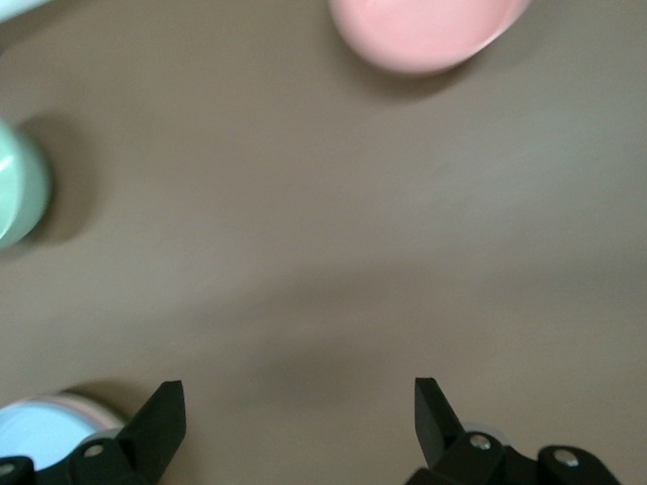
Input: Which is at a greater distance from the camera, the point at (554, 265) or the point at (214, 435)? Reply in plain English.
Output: The point at (214, 435), I'd say.
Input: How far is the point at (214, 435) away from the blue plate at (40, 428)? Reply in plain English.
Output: Somewhere around 15.8 cm.
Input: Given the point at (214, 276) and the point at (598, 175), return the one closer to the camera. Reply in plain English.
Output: That's the point at (598, 175).
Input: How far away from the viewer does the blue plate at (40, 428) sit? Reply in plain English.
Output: Its depth is about 35.7 cm.
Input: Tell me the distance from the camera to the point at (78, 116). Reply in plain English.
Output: It's roughly 38.8 cm from the lens.
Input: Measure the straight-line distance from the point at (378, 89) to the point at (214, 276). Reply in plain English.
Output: It's about 22.3 cm.
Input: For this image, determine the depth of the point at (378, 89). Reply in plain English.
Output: Depth: 33.6 cm.
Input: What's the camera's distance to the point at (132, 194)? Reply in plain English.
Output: It's about 37.9 cm away.
